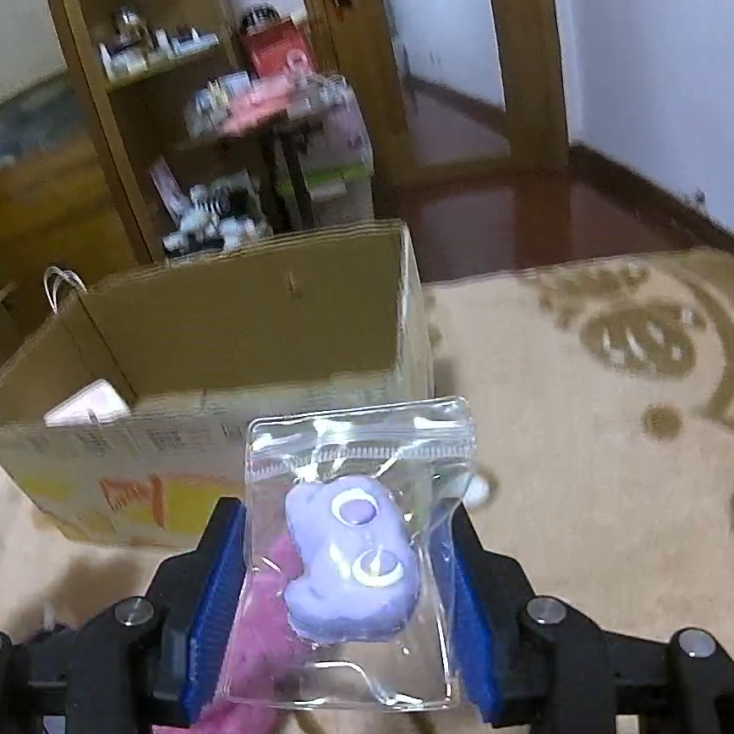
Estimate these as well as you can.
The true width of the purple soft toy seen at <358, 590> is 24 millimetres.
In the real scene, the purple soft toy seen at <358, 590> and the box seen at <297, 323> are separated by 255 millimetres, point to point.
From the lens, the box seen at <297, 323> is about 338 millimetres away.
